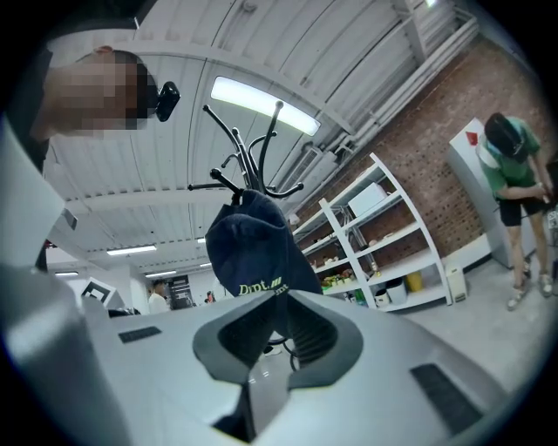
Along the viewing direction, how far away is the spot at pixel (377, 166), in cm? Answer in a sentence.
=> Relative to the camera, the spot at pixel (377, 166) sits at a depth of 130.1 cm.
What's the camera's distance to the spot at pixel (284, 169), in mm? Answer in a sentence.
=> The z-distance from the camera to the spot at pixel (284, 169) is 2335 mm.
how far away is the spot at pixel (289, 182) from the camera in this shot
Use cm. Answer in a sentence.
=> Looking through the camera, the spot at pixel (289, 182) is about 242.5 cm away.
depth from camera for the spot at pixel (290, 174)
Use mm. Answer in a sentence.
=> In this image, the depth of the spot at pixel (290, 174) is roughly 2295 mm.
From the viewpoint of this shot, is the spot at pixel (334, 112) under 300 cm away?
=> yes
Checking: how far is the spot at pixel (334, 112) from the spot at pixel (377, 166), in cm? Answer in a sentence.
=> The segment joining the spot at pixel (334, 112) and the spot at pixel (377, 166) has a length of 92.0 cm.
